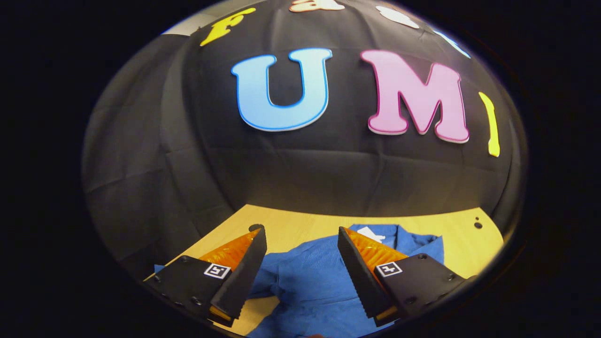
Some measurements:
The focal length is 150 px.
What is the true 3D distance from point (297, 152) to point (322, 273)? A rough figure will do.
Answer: 379 mm.
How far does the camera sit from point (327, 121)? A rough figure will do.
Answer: 382 mm.
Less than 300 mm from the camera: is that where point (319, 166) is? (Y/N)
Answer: N.
